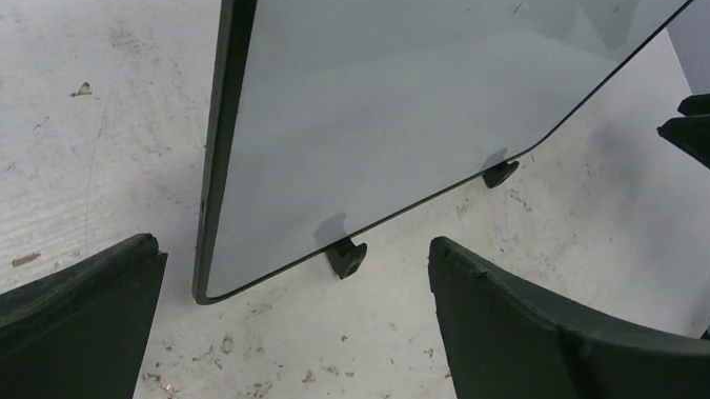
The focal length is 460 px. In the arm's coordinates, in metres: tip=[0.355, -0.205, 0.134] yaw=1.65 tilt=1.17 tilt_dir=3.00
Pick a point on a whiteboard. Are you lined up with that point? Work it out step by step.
Whiteboard: at (417, 50)
Going straight down, the gripper lands at: (239, 257)
Gap right in the picture ≈ 0.025 m
Gap up in the picture ≈ 0.058 m
Picture right, in the arm's axes = (cos(yaw), sin(yaw)) = (cos(1.65), sin(1.65)) = (-0.079, 0.997)
Picture up, in the arm's axes = (-sin(yaw), cos(yaw)) = (-0.997, -0.079)
Move = gap right × picture right + gap up × picture up = 0.025 × (-0.079, 0.997) + 0.058 × (-0.997, -0.079) = (-0.060, 0.020) m
Goal = tip + move = (0.355, -0.205) + (-0.060, 0.020) = (0.295, -0.185) m
Length of the move = √((-0.060)² + 0.020²) = 0.063 m
Lined up (within 0.02 m)? 0.063 ≥ 0.02, so no
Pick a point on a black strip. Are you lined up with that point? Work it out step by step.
Black strip: at (227, 60)
Going straight down, the gripper lands at: (239, 257)
Gap right in the picture ≈ -0.038 m
Gap up in the picture ≈ 0.033 m
Picture right, in the arm's axes = (cos(yaw), sin(yaw)) = (cos(1.65), sin(1.65)) = (-0.079, 0.997)
Picture up, in the arm's axes = (-sin(yaw), cos(yaw)) = (-0.997, -0.079)
Move = gap right × picture right + gap up × picture up = -0.038 × (-0.079, 0.997) + 0.033 × (-0.997, -0.079) = (-0.030, -0.040) m
Goal = tip + move = (0.355, -0.205) + (-0.030, -0.040) = (0.325, -0.245) m
Length of the move = √((-0.030)² + (-0.040)²) = 0.050 m
Lined up (within 0.02 m)? 0.050 ≥ 0.02, so no
